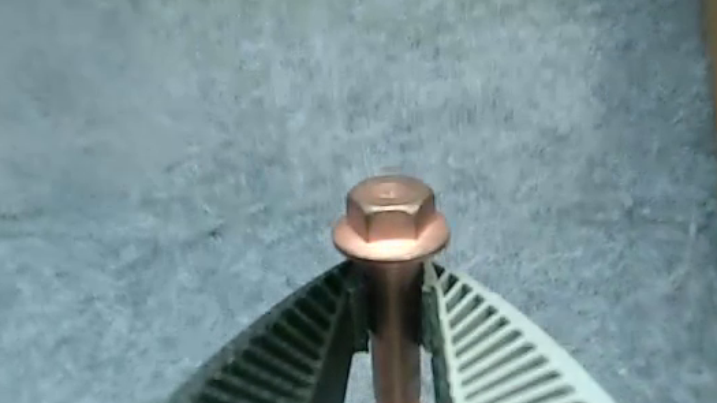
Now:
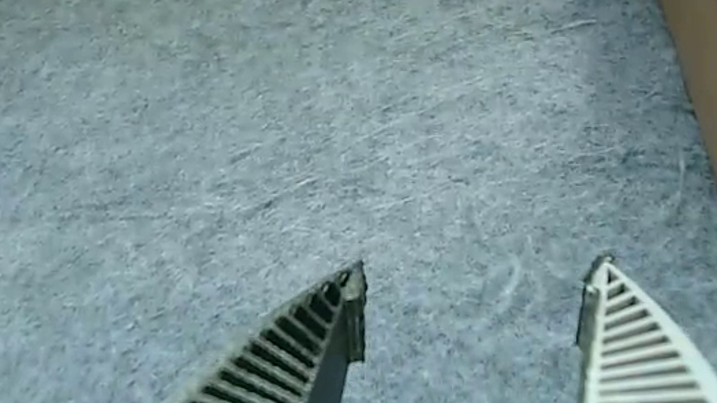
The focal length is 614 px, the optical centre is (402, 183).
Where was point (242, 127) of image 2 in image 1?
[174, 116]
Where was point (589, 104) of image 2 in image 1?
[597, 128]
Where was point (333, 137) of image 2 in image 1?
[289, 143]
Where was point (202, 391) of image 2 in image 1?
on the gripper
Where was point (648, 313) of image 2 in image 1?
on the gripper
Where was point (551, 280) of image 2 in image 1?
hidden
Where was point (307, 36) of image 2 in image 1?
out of view
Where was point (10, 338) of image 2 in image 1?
out of view
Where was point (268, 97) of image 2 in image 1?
[205, 76]
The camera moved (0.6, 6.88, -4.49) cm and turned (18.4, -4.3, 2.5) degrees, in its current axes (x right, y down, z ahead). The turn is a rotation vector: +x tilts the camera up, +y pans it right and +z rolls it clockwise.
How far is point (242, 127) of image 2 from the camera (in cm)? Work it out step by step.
Same point in image 1: (174, 116)
Lens distortion: small
Without the rotation = (174, 116) rotated by (-18.4, 4.3, -2.5) degrees = (223, 324)
Disparity in y = 324 − 127 = 197 px
Pixels from centre = 324 − 183 = 141 px
Depth = (focal length × move down − pixels from centre × move ahead) ÷ disparity = (614 × 6.88 − 141 × (-4.49)) ÷ 197 = (4224.32 − (-633.09)) ÷ 197 = 4857.41 ÷ 197 = 24.7 cm
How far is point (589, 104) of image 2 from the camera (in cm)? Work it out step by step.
Same point in image 1: (597, 128)
Lens distortion: small
Without the rotation = (597, 128) rotated by (-18.4, 4.3, -2.5) degrees = (656, 319)
Disparity in y = 319 − 104 = 215 px
Pixels from centre = 319 − 183 = 136 px
Depth = (focal length × move down − pixels from centre × move ahead) ÷ disparity = (614 × 6.88 − 136 × (-4.49)) ÷ 215 = (4224.32 − (-610.64)) ÷ 215 = 4834.96 ÷ 215 = 22.5 cm
